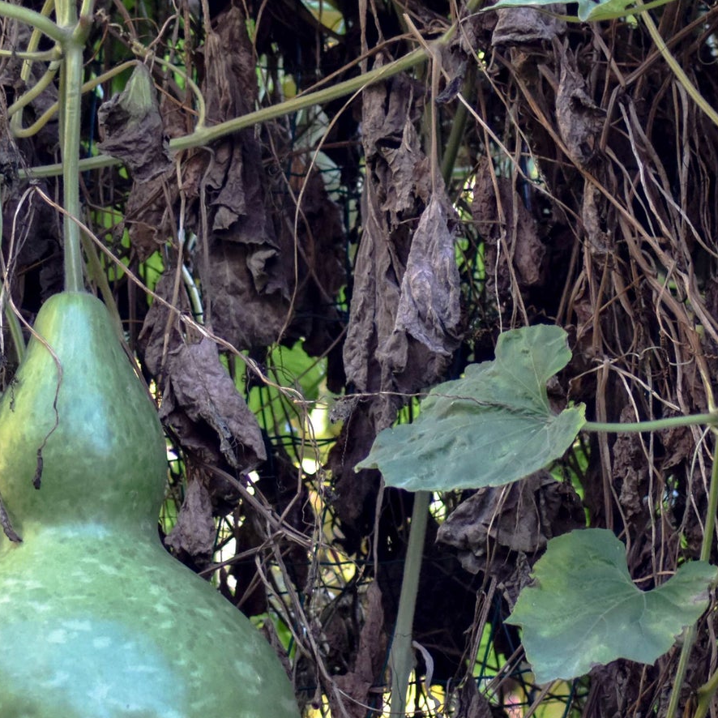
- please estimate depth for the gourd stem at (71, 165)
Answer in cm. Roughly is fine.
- 109 centimetres
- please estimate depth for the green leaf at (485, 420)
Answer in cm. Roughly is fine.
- 105 centimetres
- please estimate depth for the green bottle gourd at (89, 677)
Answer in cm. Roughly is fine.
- 96 centimetres
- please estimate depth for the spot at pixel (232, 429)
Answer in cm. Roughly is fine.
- 112 centimetres
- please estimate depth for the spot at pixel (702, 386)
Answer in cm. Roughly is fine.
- 114 centimetres
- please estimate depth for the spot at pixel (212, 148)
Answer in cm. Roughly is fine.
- 122 centimetres
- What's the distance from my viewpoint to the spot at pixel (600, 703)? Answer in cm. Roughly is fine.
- 117 centimetres
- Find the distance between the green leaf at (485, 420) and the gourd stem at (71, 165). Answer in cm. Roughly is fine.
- 26 centimetres
